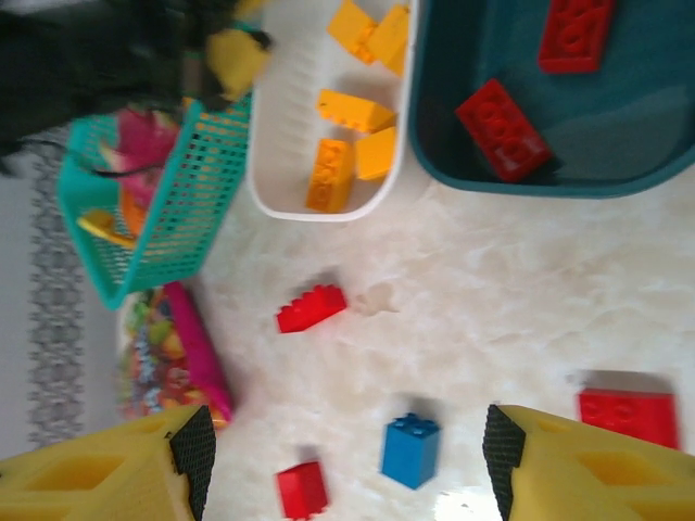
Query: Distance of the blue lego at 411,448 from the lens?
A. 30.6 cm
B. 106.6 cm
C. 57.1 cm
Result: A. 30.6 cm
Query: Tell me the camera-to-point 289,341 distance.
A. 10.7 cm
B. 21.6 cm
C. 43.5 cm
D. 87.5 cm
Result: C. 43.5 cm
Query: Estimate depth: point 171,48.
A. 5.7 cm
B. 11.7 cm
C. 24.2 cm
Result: C. 24.2 cm
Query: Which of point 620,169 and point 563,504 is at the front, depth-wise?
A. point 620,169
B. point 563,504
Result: B. point 563,504
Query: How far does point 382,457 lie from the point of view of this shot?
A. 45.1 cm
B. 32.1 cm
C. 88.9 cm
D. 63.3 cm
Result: B. 32.1 cm
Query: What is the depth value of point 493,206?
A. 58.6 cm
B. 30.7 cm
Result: B. 30.7 cm
